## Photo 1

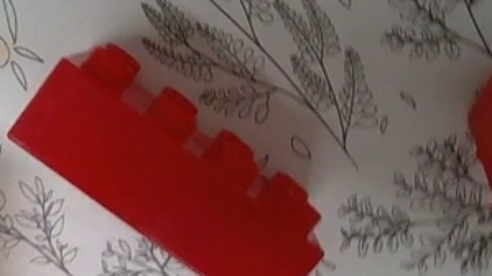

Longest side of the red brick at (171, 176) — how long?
It's 0.062 m long.
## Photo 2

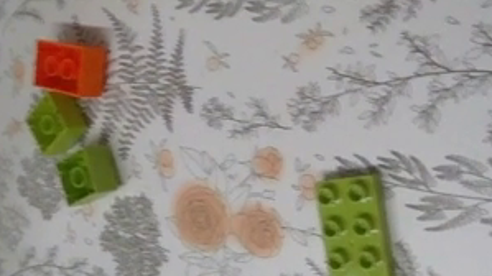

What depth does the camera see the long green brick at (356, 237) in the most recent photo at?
Roughly 0.308 m.
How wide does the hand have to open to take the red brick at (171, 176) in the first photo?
Best guess: 0.023 m.
